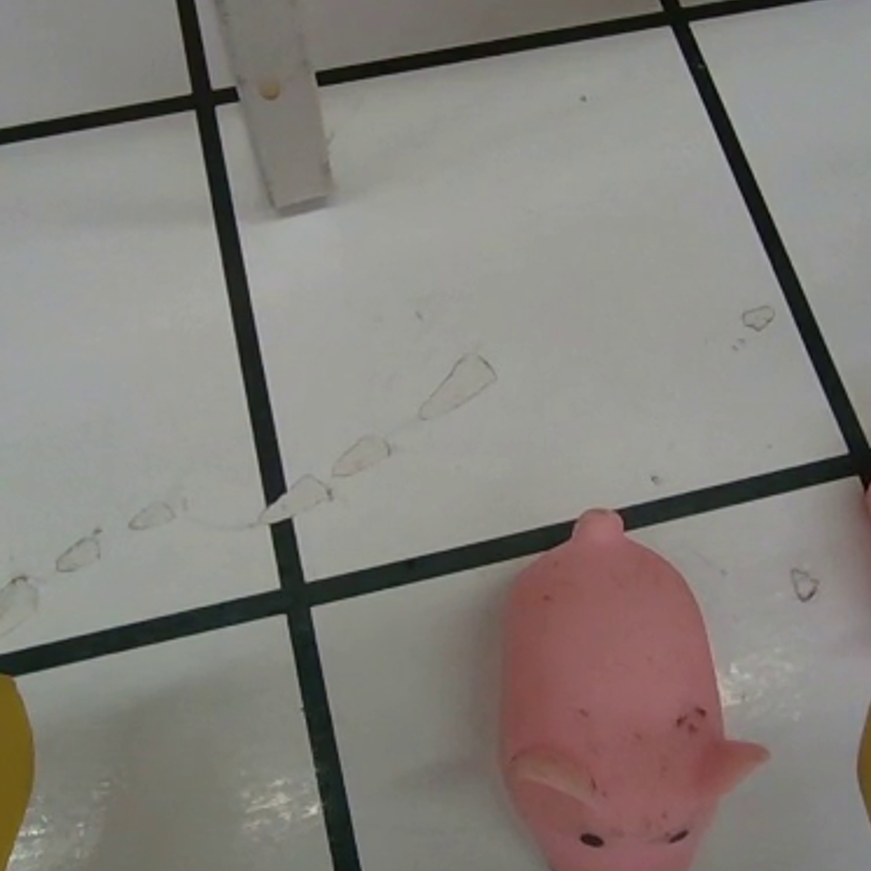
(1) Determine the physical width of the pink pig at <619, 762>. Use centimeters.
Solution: Something like 3.2cm.
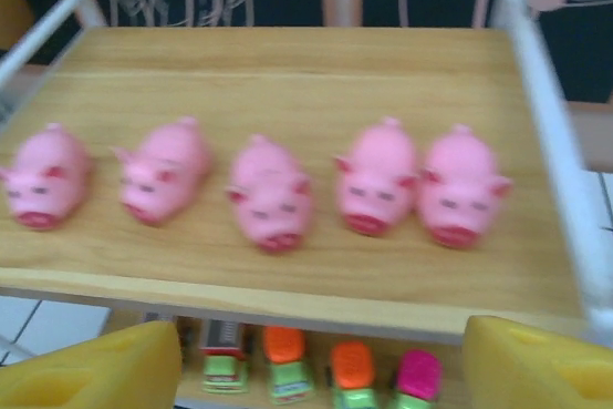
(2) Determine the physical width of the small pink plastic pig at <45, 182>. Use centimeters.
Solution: Something like 4.0cm.
